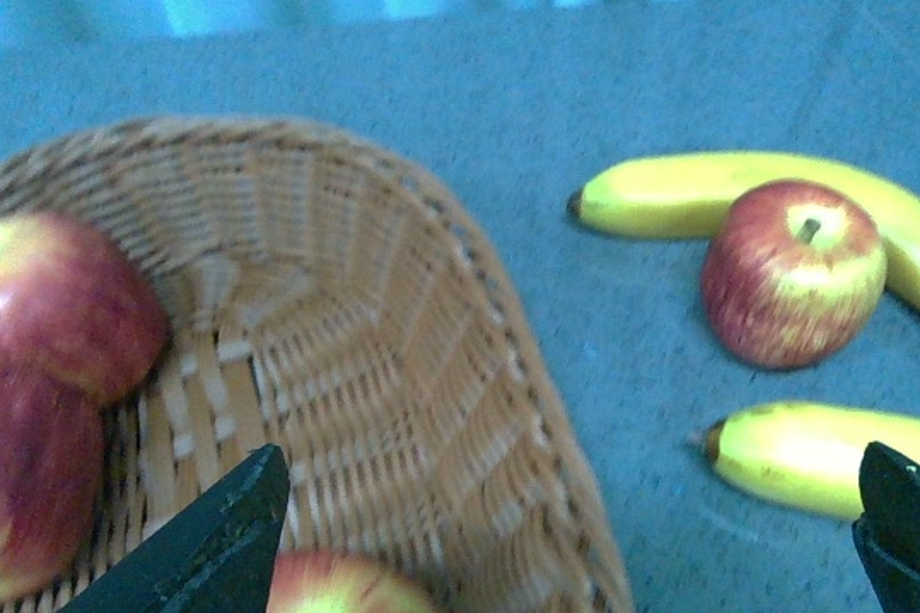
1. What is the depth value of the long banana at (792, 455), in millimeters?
231 mm
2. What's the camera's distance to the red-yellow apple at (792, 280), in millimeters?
245 mm
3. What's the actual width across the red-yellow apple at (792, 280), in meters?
0.064 m
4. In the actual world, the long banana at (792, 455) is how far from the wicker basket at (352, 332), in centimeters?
17.3 cm
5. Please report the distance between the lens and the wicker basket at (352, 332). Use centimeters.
28.1 cm
